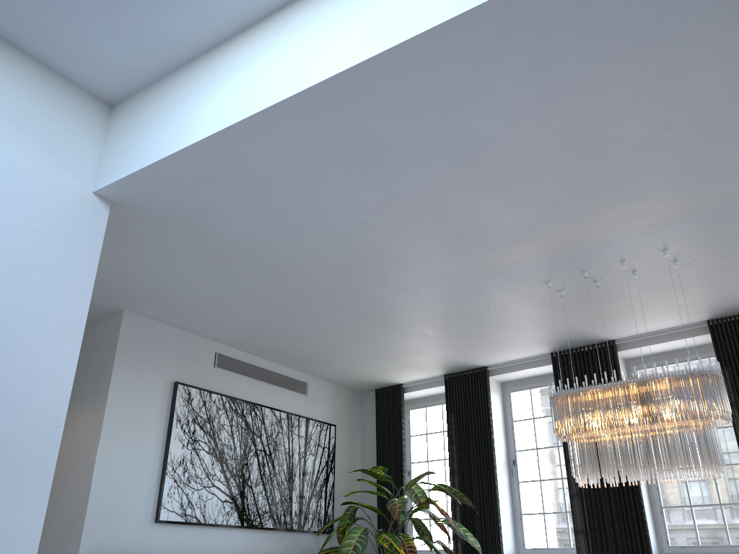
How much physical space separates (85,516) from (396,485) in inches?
153

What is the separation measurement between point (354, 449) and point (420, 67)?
6.42 metres

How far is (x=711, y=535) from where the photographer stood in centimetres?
598

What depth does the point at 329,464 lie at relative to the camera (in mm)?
7880

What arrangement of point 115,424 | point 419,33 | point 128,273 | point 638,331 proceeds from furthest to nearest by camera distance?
point 638,331 > point 115,424 > point 128,273 > point 419,33

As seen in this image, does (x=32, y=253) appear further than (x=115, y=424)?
No

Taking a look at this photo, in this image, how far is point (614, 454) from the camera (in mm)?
4568

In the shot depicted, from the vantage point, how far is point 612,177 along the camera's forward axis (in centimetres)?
395

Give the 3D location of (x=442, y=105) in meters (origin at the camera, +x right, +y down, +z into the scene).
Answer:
(0.38, -0.76, 3.34)

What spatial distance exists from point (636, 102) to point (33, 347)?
3.51m

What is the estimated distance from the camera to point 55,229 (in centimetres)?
385

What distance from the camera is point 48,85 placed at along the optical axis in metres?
4.06

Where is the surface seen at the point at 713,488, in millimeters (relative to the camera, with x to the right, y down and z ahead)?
(3281, 2266, 6102)

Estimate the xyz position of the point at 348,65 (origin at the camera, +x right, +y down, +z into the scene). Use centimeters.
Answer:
(-10, -90, 310)

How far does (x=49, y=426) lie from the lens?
352 cm

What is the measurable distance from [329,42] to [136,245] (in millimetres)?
2419

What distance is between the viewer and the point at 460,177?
13.0 ft

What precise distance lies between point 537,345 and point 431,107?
429 centimetres

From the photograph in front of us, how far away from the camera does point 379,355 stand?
7.31 m

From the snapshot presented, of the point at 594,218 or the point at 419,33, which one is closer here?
the point at 419,33

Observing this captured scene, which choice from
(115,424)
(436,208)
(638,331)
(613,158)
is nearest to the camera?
(613,158)

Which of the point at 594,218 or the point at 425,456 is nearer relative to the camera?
the point at 594,218

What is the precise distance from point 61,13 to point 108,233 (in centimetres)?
157
